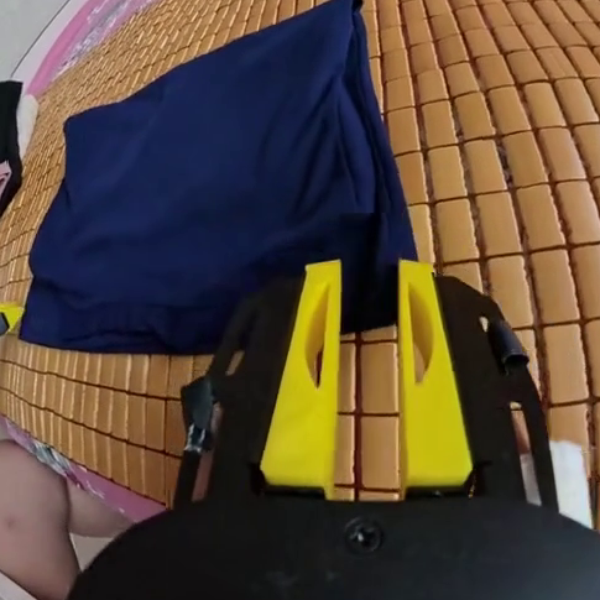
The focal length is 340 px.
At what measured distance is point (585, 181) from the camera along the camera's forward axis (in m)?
0.158

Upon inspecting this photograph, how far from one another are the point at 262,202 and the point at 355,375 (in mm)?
145

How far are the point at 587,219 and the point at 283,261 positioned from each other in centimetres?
19.9

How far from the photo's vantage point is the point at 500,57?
202 mm

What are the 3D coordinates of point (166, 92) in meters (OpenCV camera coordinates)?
(-0.180, -0.254, 0.378)

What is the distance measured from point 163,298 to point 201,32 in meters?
0.444

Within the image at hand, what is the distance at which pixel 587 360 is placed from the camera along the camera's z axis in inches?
5.64

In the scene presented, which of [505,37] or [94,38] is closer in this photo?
[505,37]

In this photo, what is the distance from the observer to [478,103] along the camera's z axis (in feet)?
0.671

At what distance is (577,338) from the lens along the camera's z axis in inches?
5.84

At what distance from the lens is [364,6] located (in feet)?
0.965

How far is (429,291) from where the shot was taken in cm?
9.6

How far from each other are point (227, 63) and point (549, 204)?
1.207ft

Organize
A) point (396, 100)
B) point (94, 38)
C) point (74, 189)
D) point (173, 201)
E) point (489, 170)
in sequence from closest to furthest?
point (489, 170)
point (396, 100)
point (173, 201)
point (74, 189)
point (94, 38)

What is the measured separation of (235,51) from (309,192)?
25.1 cm

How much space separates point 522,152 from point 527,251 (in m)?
0.072

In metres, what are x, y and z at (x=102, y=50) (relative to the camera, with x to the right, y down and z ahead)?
(-0.562, -0.628, 0.699)

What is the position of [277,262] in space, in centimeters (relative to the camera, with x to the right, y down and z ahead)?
(-1.6, -2.5, 23.7)

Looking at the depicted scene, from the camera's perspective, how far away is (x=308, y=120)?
0.257 m

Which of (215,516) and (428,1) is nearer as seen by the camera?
(215,516)

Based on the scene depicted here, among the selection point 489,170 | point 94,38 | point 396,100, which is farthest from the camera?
point 94,38

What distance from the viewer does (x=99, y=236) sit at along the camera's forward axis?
1.182 ft

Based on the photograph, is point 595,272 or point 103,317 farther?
point 103,317
